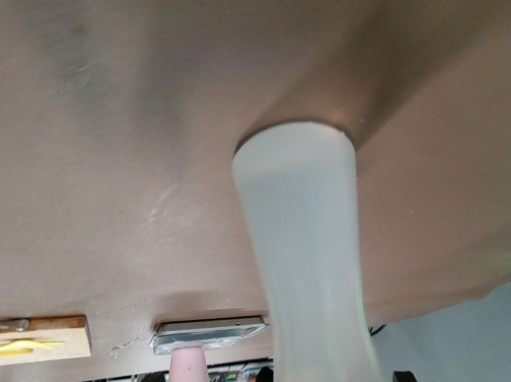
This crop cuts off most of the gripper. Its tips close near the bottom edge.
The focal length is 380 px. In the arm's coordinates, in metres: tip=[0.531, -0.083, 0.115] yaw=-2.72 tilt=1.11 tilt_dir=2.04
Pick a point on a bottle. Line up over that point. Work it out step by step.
Bottle: at (306, 296)
Going straight down, the gripper lands at: (280, 376)
Gap right in the picture: about 0.015 m
Gap up in the picture: about 0.002 m
Picture right, in the arm's axes = (cos(yaw), sin(yaw)) = (cos(-2.72), sin(-2.72)) = (-0.912, -0.409)
Picture up, in the arm's axes = (-sin(yaw), cos(yaw)) = (0.409, -0.912)
Move = gap right * picture right + gap up * picture up = 0.015 * (-0.912, -0.409) + 0.002 * (0.409, -0.912) = (-0.013, -0.008) m
Goal = tip + move = (0.531, -0.083) + (-0.013, -0.008) = (0.518, -0.091) m
Length of the move = sqrt((-0.013)^2 + (-0.008)^2) = 0.015 m
Lined up before the move (within 0.02 m)? 0.015 < 0.02, so yes
